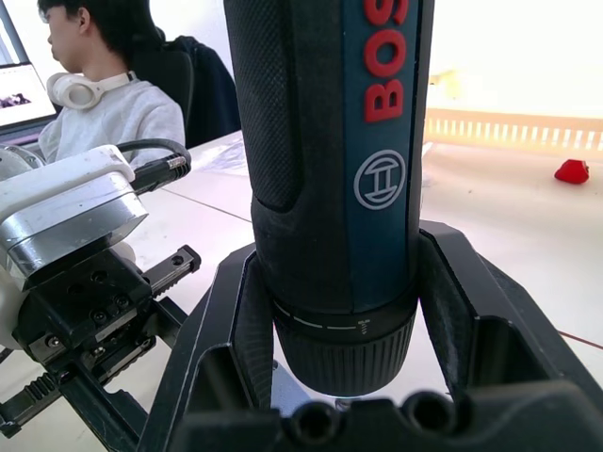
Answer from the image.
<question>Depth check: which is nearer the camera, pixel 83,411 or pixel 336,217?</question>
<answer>pixel 336,217</answer>
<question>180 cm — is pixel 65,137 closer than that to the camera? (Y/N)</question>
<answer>Y</answer>
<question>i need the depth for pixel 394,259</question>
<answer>7.5 cm</answer>
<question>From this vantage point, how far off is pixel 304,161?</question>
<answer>6.2 cm</answer>
